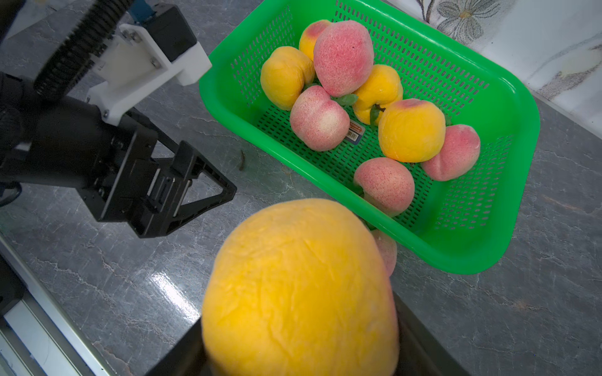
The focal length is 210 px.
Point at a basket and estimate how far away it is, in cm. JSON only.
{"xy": [456, 257], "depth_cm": 20.9}
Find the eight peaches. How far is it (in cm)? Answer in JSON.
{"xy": [410, 130], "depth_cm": 24.2}
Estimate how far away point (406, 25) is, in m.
0.289
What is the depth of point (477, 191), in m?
0.261
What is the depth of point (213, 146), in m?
0.328
